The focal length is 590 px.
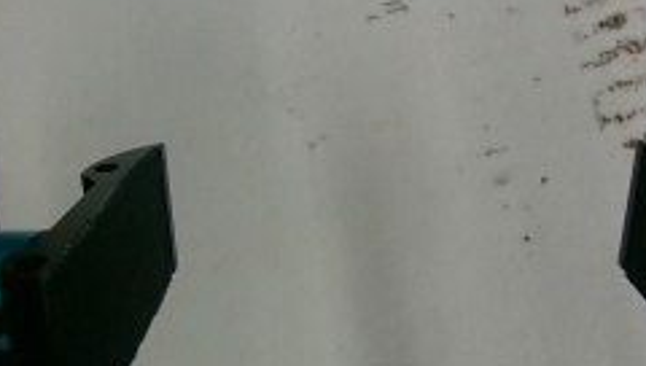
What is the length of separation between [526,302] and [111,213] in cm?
16.1

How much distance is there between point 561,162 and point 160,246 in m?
0.154

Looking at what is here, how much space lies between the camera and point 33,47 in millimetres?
222

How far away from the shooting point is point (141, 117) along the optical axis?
0.217 metres

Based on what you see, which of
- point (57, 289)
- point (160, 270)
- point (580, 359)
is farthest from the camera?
point (580, 359)

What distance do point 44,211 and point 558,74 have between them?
0.637 ft

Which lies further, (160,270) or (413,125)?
(413,125)

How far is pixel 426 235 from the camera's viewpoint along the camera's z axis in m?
0.207

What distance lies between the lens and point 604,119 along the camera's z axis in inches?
8.08

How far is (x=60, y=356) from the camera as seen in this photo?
68 millimetres

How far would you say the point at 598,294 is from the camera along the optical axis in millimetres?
202

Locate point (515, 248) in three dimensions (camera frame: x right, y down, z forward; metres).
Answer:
(0.067, 0.023, 0.205)

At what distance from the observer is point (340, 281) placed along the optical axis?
208 mm

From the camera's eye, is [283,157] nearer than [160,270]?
No

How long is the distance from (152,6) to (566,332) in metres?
0.190

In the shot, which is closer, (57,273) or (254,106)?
(57,273)

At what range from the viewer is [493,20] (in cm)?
21.0

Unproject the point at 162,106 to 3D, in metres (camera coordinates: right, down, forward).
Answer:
(-0.059, -0.029, 0.217)

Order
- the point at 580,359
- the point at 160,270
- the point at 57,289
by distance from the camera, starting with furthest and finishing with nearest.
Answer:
the point at 580,359 → the point at 160,270 → the point at 57,289

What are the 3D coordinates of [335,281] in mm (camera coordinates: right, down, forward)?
(4, 34, 208)

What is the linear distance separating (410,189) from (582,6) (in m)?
0.093

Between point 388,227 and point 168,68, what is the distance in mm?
100

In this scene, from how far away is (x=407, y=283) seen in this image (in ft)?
0.677
